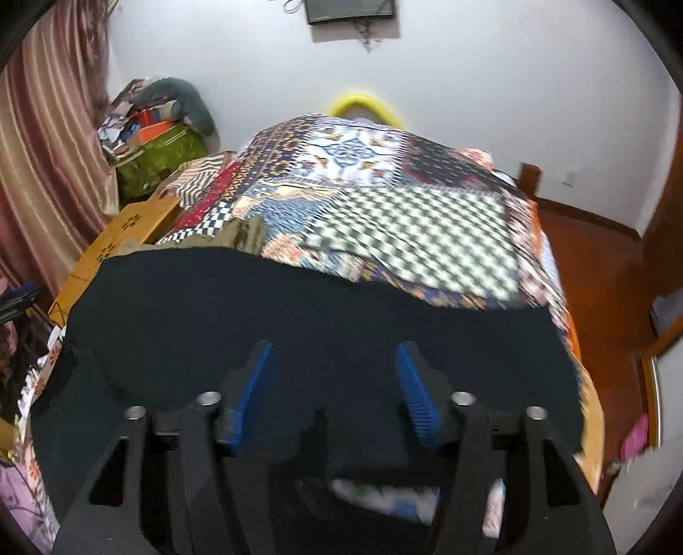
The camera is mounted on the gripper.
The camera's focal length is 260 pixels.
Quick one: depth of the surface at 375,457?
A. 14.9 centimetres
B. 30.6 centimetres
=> A
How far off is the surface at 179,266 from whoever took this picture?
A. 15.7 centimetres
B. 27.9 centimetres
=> B
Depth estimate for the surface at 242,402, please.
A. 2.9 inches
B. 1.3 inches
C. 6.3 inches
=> A
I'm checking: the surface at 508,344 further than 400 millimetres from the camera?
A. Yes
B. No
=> B
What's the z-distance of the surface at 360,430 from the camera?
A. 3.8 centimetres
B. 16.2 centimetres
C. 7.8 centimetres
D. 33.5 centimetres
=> B
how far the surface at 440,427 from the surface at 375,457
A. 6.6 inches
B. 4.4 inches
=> B
